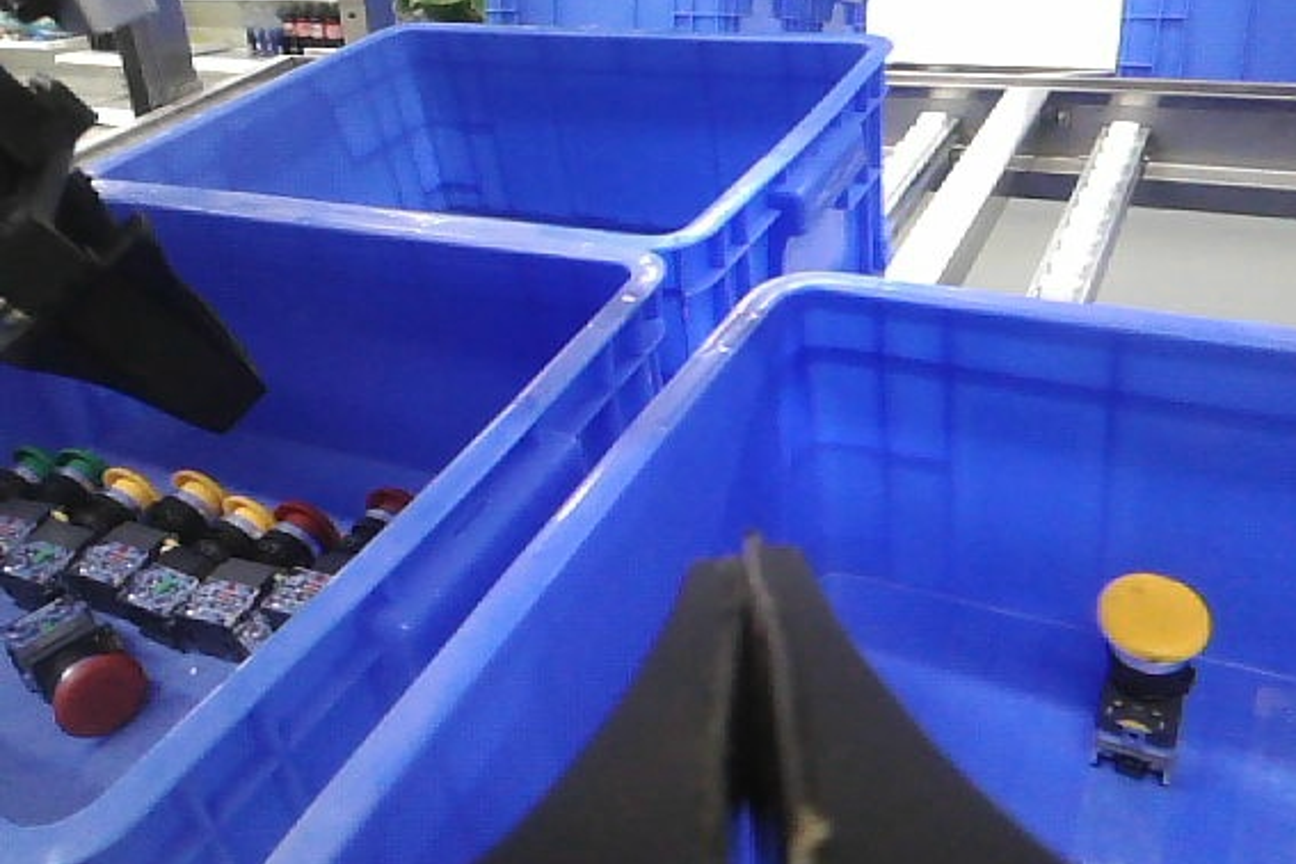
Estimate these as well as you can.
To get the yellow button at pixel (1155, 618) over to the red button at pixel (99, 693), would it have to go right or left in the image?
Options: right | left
left
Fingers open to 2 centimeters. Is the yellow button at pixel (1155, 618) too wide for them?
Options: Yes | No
Yes
